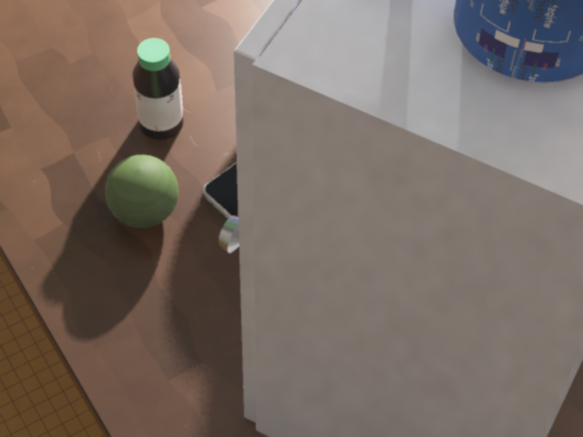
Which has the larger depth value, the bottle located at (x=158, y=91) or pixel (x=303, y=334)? the bottle located at (x=158, y=91)
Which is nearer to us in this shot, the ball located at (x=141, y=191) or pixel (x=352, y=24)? pixel (x=352, y=24)
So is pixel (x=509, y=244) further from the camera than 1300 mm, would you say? no
